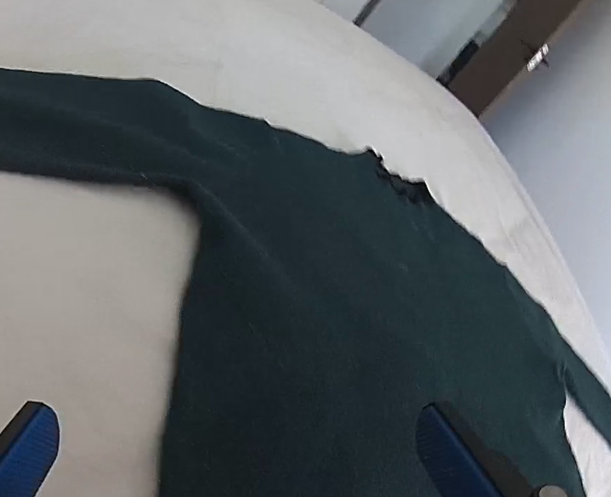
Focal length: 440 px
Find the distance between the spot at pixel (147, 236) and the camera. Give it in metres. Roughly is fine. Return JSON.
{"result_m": 0.25}
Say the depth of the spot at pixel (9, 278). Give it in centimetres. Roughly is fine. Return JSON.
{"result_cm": 18}
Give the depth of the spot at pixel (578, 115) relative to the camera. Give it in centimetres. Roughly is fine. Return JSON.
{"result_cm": 166}
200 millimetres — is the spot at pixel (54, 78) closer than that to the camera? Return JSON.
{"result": false}
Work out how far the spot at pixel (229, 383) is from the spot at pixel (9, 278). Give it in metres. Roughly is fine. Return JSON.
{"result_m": 0.13}
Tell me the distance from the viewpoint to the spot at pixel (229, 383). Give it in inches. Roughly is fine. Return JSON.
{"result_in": 8}
